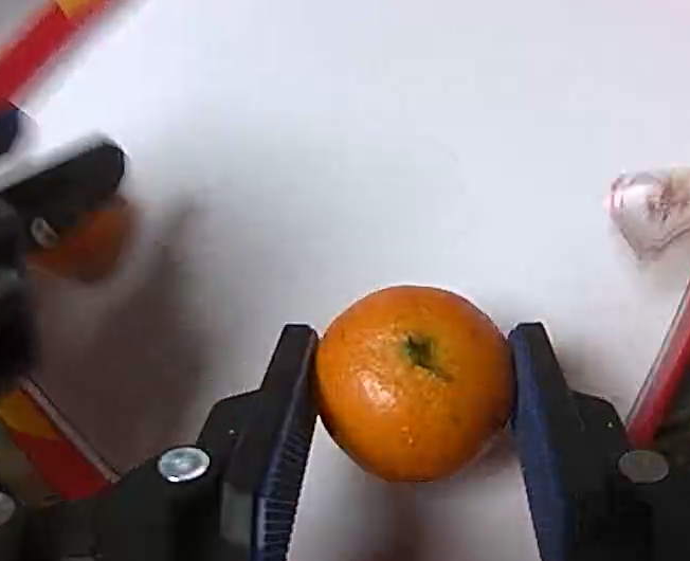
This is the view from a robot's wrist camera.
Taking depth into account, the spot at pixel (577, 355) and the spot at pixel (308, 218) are 7.9 cm apart.
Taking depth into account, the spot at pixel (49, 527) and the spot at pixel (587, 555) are 6.7 cm apart.
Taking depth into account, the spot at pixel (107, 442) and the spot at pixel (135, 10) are 19.0 cm apart.
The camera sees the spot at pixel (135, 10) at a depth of 25.9 cm.
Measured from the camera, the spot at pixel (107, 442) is 16.1 cm away.
